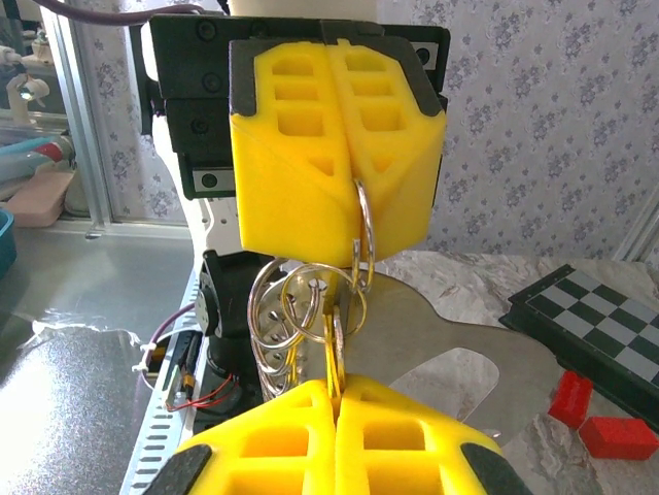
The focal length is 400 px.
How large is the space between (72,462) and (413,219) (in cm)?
40.9

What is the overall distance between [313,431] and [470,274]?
649 millimetres

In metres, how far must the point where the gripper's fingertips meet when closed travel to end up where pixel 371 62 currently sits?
0.09

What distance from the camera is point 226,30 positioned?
124mm

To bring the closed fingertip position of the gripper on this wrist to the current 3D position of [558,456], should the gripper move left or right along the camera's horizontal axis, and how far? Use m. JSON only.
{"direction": "right", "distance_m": 0.233}

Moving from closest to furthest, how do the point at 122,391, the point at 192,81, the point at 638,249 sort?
the point at 192,81 → the point at 122,391 → the point at 638,249

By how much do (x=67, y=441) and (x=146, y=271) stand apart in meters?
0.26

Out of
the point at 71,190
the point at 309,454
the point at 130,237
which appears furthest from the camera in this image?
the point at 71,190

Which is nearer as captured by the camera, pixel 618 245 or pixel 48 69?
pixel 618 245

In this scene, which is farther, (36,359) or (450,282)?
(450,282)

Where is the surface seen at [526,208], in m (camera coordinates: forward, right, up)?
(0.764, 0.374, 0.075)

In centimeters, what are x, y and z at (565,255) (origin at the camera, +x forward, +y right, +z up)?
(83.6, 49.2, -1.5)

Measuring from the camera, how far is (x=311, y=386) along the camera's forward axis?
87mm

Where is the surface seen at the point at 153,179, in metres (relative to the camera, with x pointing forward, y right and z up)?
(0.666, -0.294, 0.113)

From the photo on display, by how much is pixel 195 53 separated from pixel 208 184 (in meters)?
0.05

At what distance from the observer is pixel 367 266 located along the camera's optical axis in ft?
0.28

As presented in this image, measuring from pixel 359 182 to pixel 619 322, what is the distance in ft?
2.03

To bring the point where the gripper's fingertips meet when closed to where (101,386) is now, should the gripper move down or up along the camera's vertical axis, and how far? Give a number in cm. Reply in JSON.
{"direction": "down", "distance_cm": 10.9}

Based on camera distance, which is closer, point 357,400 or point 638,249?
point 357,400

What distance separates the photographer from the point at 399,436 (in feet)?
0.24

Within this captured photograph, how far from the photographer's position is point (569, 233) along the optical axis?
804mm

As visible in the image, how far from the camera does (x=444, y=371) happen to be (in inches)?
19.27

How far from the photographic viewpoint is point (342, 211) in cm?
7.7

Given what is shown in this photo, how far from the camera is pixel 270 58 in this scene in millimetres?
104

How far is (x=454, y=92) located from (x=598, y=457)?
0.52 m

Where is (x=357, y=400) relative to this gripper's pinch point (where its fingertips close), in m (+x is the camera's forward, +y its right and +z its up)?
(-0.014, 0.004, 0.005)

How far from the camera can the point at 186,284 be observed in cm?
57.1
